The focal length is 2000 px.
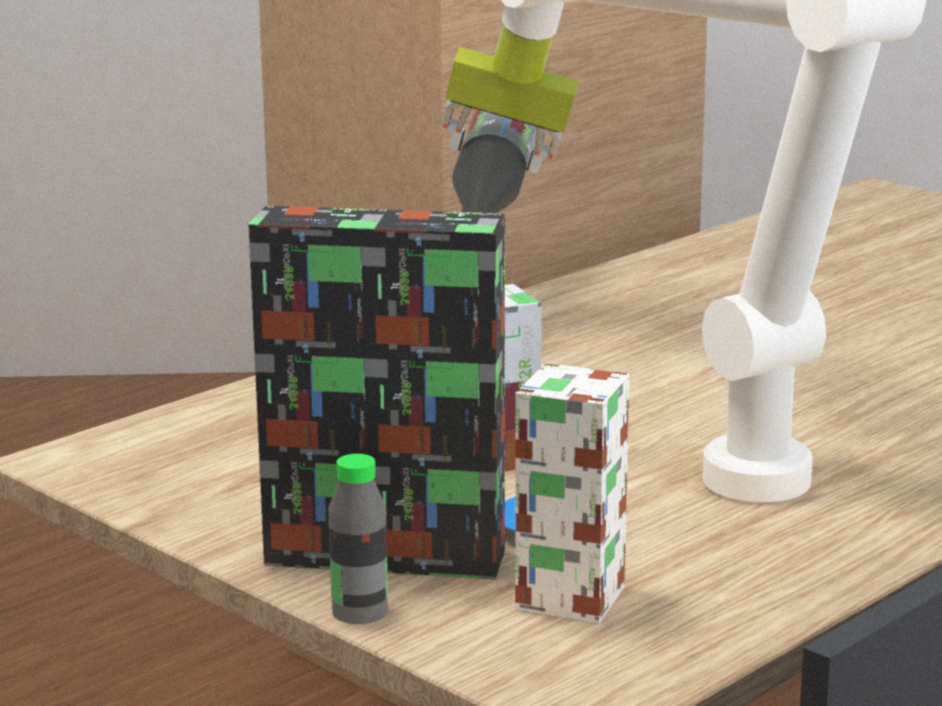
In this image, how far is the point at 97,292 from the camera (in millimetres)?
4612

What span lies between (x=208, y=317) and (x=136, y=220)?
28.2cm

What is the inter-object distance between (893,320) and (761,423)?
56.2 centimetres

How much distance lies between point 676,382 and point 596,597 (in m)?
0.571

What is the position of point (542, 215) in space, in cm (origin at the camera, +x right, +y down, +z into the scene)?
(10.7, -20.7, 300.1)

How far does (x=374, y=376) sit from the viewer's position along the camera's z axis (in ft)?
5.408

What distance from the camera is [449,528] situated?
1.685m

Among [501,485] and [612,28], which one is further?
[612,28]

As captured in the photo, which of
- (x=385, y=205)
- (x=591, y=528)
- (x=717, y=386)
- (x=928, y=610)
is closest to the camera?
(x=928, y=610)

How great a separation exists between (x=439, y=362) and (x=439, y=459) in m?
0.086

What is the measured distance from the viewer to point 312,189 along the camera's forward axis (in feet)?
9.975

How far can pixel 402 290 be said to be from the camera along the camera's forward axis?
5.314 feet

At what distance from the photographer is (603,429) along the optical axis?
1560 millimetres

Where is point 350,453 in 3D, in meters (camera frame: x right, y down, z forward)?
(-0.101, 0.085, 1.675)

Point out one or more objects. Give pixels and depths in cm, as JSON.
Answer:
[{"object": "box", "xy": [570, 492], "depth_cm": 158.7}]

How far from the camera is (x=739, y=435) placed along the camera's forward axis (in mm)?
1845

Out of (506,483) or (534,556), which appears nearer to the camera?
(534,556)

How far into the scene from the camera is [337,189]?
299.9 centimetres
